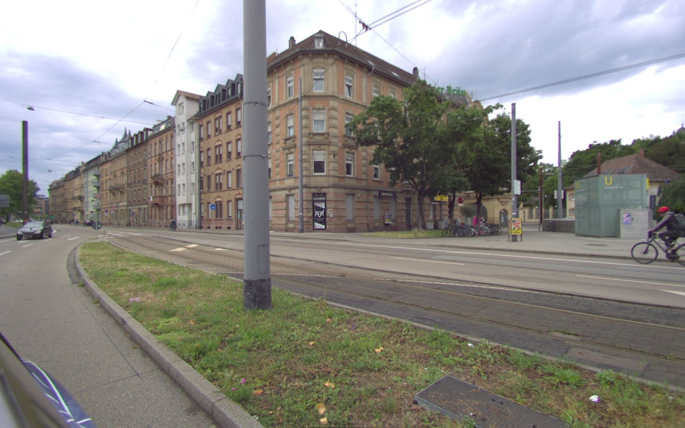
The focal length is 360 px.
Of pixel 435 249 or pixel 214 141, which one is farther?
pixel 214 141

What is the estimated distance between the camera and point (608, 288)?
7032 millimetres

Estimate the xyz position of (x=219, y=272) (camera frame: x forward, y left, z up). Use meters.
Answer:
(9.83, 3.23, -1.61)

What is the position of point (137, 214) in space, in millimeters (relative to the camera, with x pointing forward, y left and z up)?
(66804, 37547, -398)

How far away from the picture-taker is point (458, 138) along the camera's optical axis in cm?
2503

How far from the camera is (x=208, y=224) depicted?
1761 inches

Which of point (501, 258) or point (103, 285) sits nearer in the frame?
point (103, 285)

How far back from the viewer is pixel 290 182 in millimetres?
32293

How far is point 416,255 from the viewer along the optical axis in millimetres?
14087

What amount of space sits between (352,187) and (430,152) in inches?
312

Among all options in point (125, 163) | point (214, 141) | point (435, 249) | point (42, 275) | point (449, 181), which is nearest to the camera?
point (42, 275)

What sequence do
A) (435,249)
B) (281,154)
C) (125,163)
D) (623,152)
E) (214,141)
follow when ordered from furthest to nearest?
(623,152) > (125,163) > (214,141) > (281,154) > (435,249)

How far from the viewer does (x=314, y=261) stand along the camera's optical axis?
11791 millimetres

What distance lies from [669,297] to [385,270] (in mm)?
5911

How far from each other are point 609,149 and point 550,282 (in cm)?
9102

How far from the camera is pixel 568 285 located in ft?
24.5

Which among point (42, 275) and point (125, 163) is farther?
point (125, 163)

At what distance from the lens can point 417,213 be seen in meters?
33.7

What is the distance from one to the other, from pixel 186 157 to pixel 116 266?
41.2m

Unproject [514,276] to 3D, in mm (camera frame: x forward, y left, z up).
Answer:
(8810, -4387, -1531)

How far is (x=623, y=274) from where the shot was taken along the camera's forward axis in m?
9.20

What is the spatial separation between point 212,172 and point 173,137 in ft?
48.1

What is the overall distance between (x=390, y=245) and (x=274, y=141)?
18.7 meters
